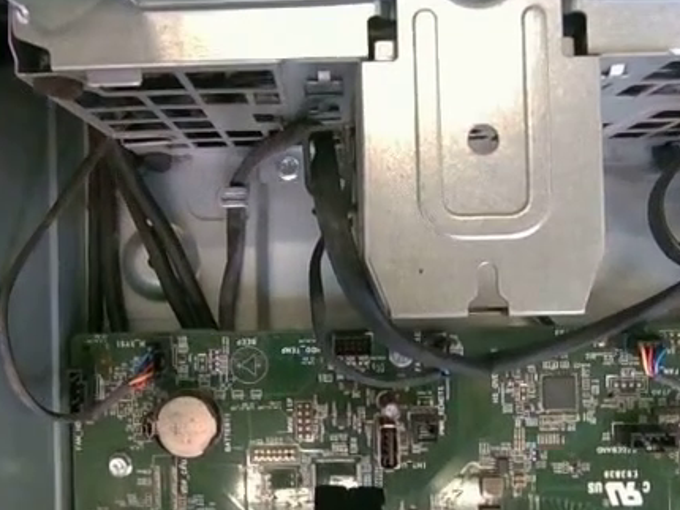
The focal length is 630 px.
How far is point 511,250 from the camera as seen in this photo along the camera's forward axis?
0.418 feet

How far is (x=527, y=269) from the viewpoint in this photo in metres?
0.127

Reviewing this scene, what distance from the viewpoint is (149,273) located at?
0.725 feet

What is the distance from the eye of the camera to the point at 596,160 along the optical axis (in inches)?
5.06

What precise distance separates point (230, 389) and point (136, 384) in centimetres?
3.3

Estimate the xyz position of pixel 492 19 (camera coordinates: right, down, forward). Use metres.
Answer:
(0.031, -0.047, 0.128)

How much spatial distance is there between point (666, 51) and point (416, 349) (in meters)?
0.085

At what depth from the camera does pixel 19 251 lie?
176mm

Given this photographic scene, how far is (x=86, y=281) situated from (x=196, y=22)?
0.122 metres

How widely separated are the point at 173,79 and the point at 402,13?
0.052 metres

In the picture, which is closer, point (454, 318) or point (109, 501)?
point (454, 318)

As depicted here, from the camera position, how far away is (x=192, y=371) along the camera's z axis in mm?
206

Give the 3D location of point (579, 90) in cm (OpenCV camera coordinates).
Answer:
(4.8, -3.3, 12.9)

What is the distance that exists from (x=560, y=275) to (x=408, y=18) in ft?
0.198

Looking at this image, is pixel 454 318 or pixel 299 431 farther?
pixel 299 431

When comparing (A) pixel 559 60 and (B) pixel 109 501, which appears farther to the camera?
(B) pixel 109 501

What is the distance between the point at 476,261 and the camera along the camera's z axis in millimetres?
127

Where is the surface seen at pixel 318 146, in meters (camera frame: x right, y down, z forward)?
(-0.005, -0.025, 0.148)

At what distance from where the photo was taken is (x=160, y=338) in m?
0.206

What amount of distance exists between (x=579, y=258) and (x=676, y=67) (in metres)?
0.051

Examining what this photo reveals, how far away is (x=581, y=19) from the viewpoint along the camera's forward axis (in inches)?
5.22
